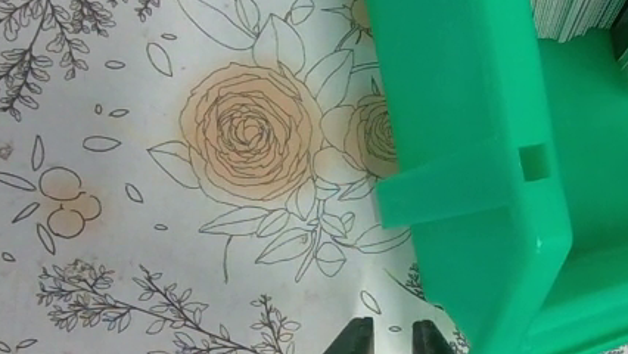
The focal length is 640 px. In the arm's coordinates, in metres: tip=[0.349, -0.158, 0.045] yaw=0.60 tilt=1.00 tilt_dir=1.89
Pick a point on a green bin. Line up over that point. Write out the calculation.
Green bin: pixel (613, 214)
Going straight down, the gripper lands at: (340, 323)
Error right in the image: about 0.099 m
Error up in the image: about 0.037 m
Image right, in the arm's axes = (cos(yaw), sin(yaw)) = (cos(0.60), sin(0.60)) = (0.825, 0.565)
Image up, in the arm's axes = (-sin(yaw), cos(yaw)) = (-0.565, 0.825)
Move = error right * image right + error up * image up = 0.099 * (0.825, 0.565) + 0.037 * (-0.565, 0.825) = (0.061, 0.086) m
Target = tip + move = (0.349, -0.158) + (0.061, 0.086) = (0.410, -0.072) m
Distance to move = sqrt(0.061^2 + 0.086^2) = 0.105 m
Lined up already (within 0.02 m)? 0.105 >= 0.02, so no
